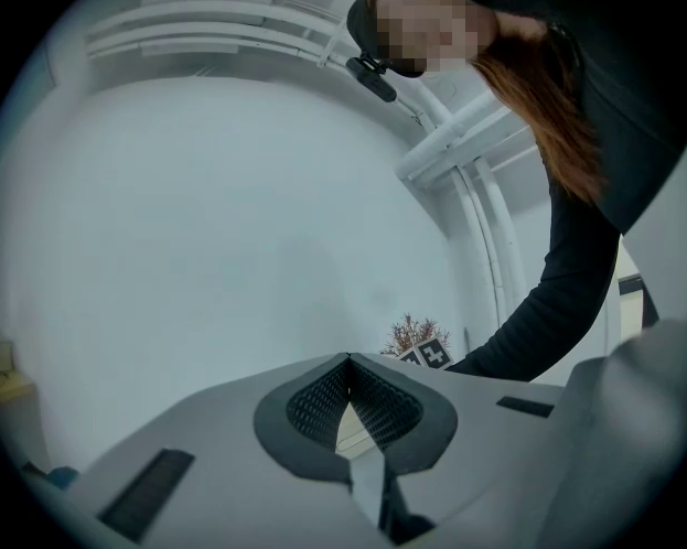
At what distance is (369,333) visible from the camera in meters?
0.731

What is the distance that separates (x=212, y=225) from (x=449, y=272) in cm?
146.5

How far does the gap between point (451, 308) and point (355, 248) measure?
0.878 metres

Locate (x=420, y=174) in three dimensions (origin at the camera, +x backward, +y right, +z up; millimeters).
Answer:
(-1153, 621, 811)

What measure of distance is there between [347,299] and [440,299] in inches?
28.39

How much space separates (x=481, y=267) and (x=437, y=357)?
912mm

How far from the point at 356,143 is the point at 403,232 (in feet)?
2.276

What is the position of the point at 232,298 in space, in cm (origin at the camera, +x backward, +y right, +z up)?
(-51.2, -38.4, -8.2)

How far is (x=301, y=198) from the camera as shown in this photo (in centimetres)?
70.5

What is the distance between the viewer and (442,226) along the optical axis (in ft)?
4.101

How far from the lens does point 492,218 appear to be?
86.2 cm

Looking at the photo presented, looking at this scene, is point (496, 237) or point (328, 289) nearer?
point (328, 289)

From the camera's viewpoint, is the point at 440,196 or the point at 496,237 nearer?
the point at 496,237

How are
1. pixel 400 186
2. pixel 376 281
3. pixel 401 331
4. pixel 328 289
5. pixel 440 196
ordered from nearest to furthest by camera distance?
pixel 401 331
pixel 328 289
pixel 376 281
pixel 400 186
pixel 440 196

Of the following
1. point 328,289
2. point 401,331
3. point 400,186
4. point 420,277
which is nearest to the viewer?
point 401,331

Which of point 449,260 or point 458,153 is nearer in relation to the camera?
point 458,153

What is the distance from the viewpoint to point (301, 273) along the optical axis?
64.6 cm

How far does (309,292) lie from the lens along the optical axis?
0.645 meters

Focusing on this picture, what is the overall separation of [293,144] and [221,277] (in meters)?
0.754

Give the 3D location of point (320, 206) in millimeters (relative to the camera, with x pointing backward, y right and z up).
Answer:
(-741, -109, 317)

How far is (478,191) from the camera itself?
3.041ft

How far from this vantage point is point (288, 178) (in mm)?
692

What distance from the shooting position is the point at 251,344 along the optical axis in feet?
1.679
